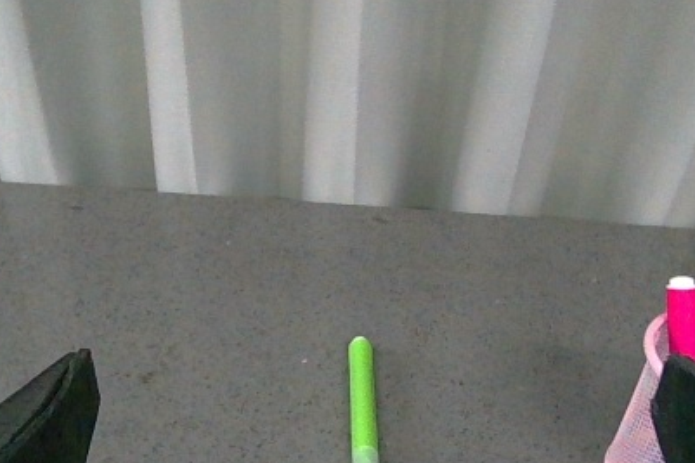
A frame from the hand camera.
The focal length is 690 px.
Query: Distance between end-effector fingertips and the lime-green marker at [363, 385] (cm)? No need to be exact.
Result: About 35 cm.
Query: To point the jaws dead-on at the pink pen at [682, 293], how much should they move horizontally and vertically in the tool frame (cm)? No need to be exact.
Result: Right 16 cm, then down 11 cm.
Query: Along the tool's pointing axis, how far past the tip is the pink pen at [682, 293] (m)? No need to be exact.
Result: About 0.18 m.
